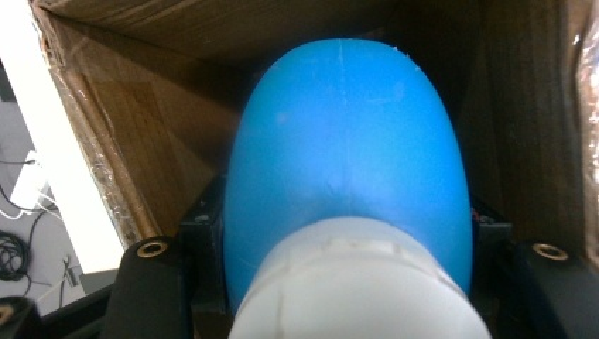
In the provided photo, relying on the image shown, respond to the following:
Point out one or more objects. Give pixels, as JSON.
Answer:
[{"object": "blue bottle", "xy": [346, 154]}, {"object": "white cap", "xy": [356, 281]}]

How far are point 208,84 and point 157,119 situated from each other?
44 mm

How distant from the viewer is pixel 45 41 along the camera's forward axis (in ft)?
0.20

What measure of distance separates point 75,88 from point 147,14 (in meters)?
0.03

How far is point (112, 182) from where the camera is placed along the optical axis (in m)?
0.07

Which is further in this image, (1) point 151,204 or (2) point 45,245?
(2) point 45,245

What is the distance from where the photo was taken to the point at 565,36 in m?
0.06

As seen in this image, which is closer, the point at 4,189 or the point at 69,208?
the point at 69,208

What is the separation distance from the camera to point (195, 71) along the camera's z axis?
12.0cm

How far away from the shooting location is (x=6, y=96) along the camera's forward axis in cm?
96.7

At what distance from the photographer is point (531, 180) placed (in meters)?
0.07

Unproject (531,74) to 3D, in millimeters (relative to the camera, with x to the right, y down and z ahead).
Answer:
(50, -21, 66)

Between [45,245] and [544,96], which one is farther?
[45,245]

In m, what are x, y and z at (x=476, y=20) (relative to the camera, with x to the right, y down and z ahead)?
(0.049, -0.041, 0.084)

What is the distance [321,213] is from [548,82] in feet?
0.17

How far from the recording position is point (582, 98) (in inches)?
2.17

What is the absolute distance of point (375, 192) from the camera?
0.07m

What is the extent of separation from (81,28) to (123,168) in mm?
32
